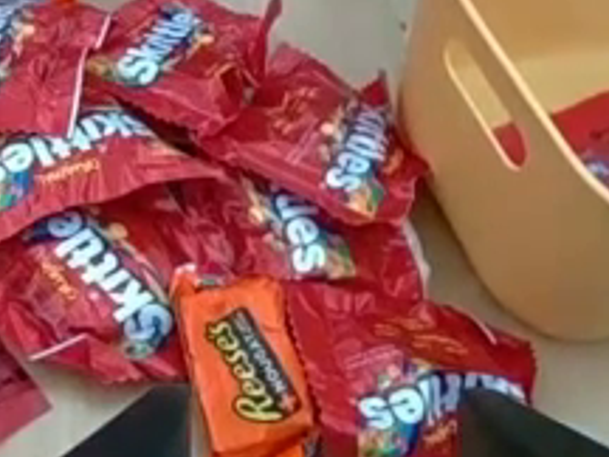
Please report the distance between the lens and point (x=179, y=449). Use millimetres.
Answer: 87
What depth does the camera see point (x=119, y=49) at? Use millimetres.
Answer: 314
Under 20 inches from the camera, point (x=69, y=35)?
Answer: yes
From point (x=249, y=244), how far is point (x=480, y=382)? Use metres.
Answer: 0.081
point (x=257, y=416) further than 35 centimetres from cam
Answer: no
